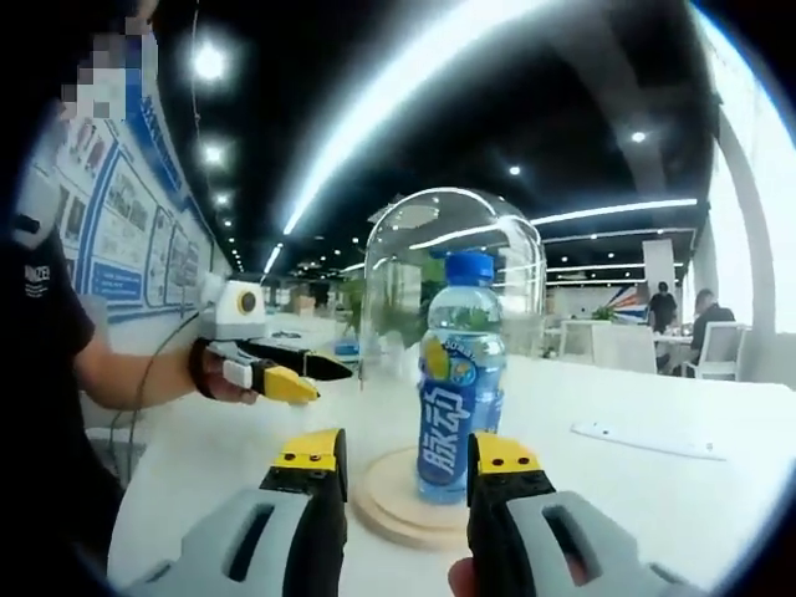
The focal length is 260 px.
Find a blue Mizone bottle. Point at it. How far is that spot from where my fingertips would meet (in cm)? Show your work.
Where the fingertips would meet: at (430, 413), depth ≈ 12.8 cm
Blue Mizone bottle: at (463, 351), depth ≈ 17.2 cm
Forward = object depth - fingertip depth = 17.2 - 12.8 = 4.4 cm
Right of the fingertips ≈ 2.5 cm
Down from the fingertips ≈ -2.5 cm
Straight-line distance = √(forward² + right² + down²) = √(4.4² + 2.5² + (-2.5)²) = 5.6 cm
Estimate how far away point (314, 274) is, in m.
5.194
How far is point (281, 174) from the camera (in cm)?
294.0
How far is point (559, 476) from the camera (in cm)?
21.3
